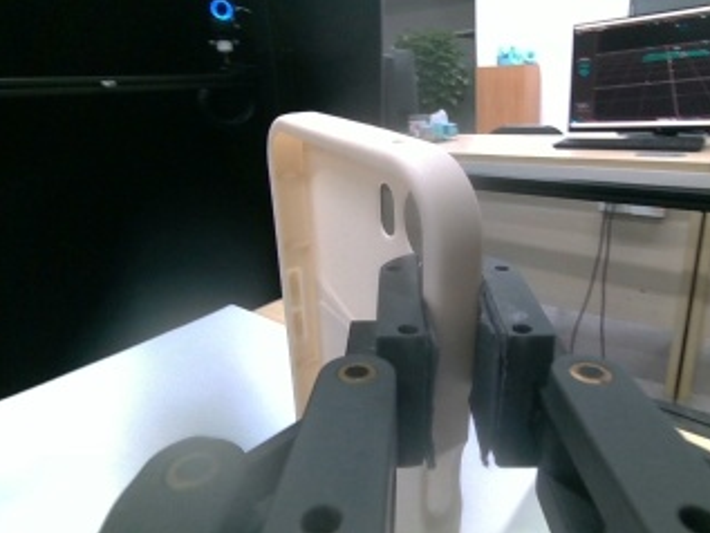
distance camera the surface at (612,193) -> approximately 39 in
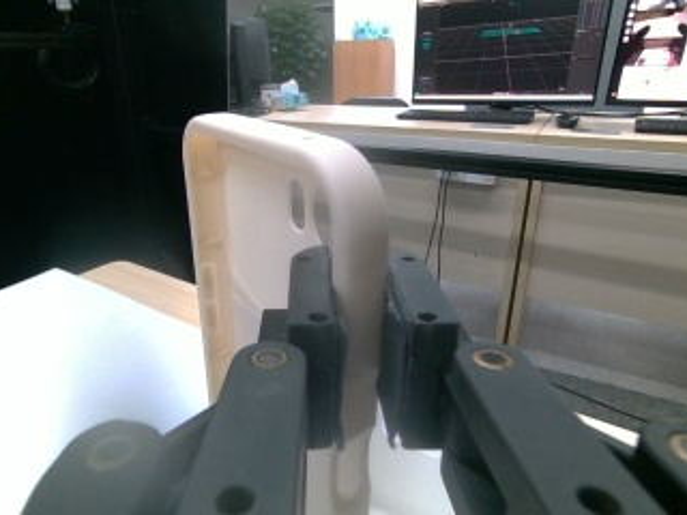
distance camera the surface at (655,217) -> approximately 48 in
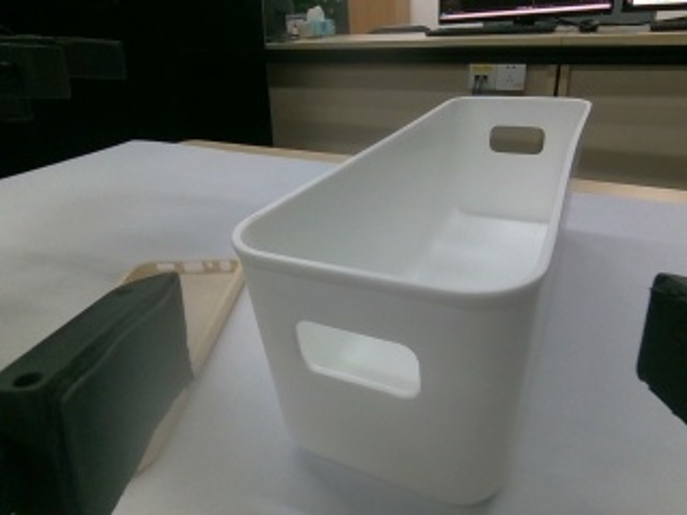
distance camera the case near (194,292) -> approximately 12 in
